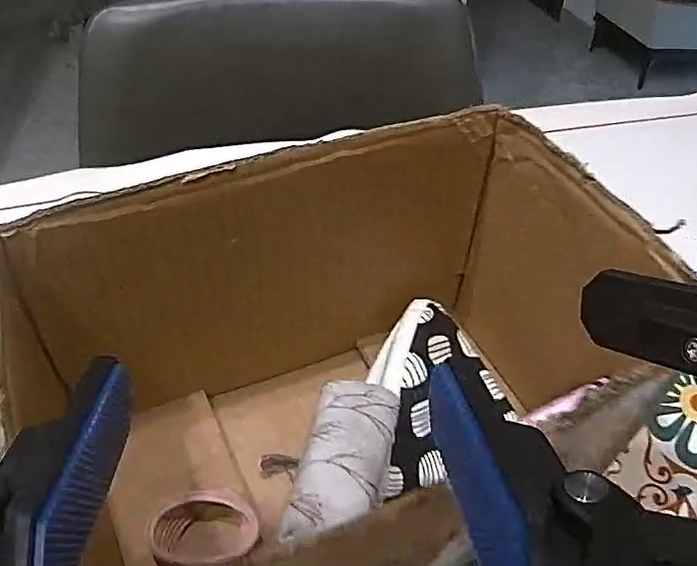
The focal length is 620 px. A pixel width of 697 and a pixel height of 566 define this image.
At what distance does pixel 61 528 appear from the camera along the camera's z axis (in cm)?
7.9

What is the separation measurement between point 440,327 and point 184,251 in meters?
0.127

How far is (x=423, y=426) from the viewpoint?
0.871 ft

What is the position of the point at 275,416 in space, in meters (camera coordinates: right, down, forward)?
(-0.038, 0.071, 0.320)

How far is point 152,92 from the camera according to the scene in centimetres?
50.1

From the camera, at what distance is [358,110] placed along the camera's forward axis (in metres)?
0.546

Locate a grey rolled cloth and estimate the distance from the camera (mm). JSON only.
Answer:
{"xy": [348, 463], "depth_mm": 214}

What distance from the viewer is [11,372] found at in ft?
0.559

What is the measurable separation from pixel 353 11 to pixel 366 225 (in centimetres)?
31.4

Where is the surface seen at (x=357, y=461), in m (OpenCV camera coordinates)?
(0.004, 0.064, 0.216)

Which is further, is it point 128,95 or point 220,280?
point 128,95

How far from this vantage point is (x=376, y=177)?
26.9cm

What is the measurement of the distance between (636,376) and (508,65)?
7.573 ft

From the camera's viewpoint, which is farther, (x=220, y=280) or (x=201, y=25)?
(x=201, y=25)

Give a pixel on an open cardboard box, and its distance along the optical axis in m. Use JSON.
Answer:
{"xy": [248, 232], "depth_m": 0.256}

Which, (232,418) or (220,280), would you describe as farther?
(232,418)

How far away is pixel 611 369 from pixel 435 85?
0.367 meters

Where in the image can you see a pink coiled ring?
[203,533]

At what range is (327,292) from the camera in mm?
305

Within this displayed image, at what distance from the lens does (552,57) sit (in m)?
2.333
